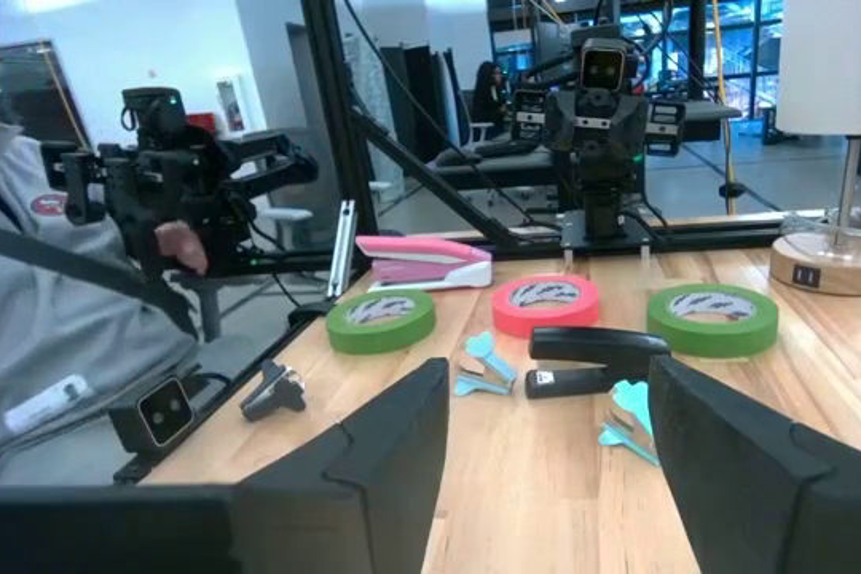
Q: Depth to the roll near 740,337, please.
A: 45.1 centimeters
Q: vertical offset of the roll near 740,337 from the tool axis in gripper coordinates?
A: Down by 14.2 centimeters
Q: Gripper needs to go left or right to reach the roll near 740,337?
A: Right
